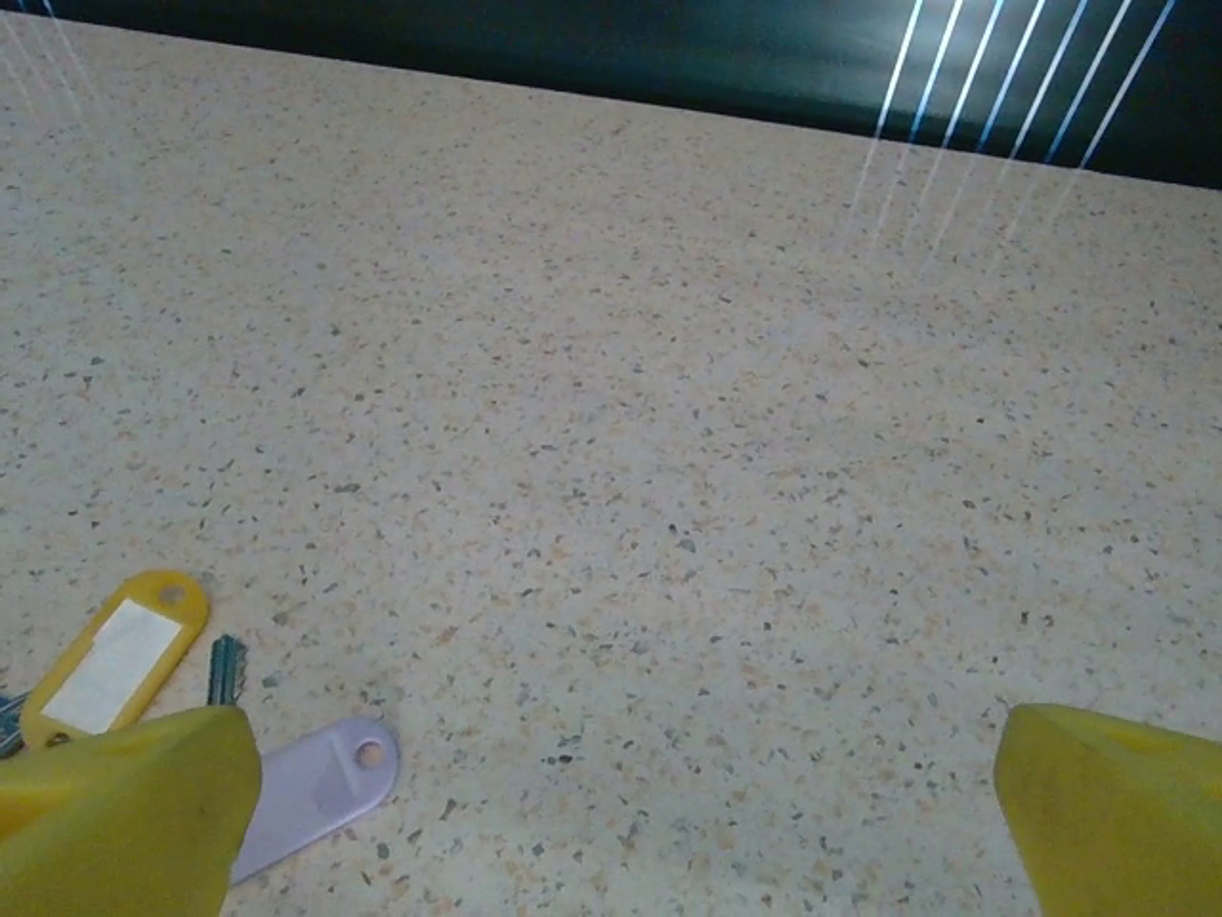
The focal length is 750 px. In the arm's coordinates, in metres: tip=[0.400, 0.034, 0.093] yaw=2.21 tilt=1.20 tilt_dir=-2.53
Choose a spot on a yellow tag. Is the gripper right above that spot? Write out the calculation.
Yellow tag: at (111, 669)
Where the gripper would land: (596, 902)
Gap right in the picture ≈ -0.115 m
Gap up in the picture ≈ 0.045 m
Picture right, in the arm's axes = (cos(yaw), sin(yaw)) = (cos(2.21), sin(2.21)) = (-0.597, 0.803)
Picture up, in the arm's axes = (-sin(yaw), cos(yaw)) = (-0.803, -0.597)
Move = gap right × picture right + gap up × picture up = -0.115 × (-0.597, 0.803) + 0.045 × (-0.803, -0.597) = (0.033, -0.119) m
New position = tip + move = (0.400, 0.034) + (0.033, -0.119) = (0.433, -0.085) m
Length of the move = √(0.033² + (-0.119)²) = 0.123 m
Lined up (within 0.02 m)? 0.123 ≥ 0.02, so no
